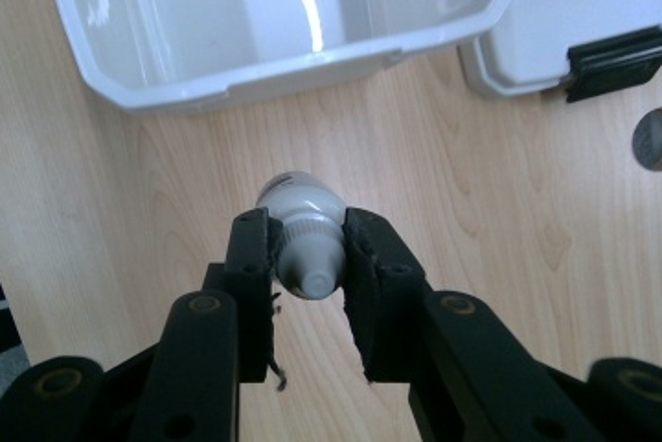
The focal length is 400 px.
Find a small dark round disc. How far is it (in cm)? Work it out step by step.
Location: (653, 139)
Endpoints: (648, 113), (648, 170)
Size in the image = 170 - 113 = 57 px
Real size ≈ 4.4 cm
Distance from the camera = focal length · real size / size in the image = 400 · 4.4 / 57 = 30.9 cm
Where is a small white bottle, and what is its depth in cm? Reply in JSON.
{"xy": [304, 229], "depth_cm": 9.9}
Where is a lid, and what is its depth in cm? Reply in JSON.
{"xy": [550, 45], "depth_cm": 26.1}
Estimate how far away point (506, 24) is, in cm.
25.7
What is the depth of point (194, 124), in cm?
27.6
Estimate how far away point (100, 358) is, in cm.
29.3
